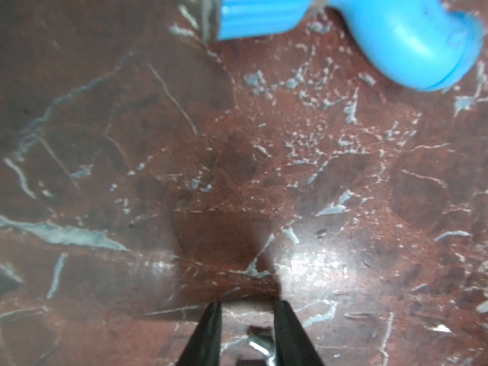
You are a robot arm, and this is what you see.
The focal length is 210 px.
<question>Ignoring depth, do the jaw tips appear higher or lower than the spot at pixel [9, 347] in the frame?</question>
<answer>higher</answer>
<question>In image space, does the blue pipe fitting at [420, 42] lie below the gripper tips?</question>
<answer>no</answer>
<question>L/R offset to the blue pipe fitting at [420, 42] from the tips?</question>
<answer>right 0.047 metres</answer>
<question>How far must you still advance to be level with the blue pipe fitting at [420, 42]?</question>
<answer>roughly 0.006 metres</answer>
